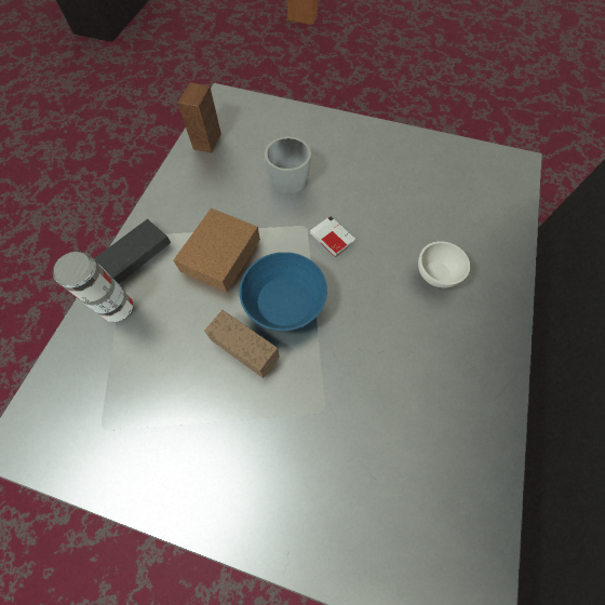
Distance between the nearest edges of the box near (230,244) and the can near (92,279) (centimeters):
8.8
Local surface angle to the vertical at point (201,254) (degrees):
90
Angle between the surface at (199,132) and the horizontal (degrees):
90
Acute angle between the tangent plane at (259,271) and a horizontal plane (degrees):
64
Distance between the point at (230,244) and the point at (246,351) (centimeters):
19.1
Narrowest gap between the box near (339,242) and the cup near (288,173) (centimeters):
8.6
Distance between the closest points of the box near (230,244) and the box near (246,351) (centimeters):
5.1
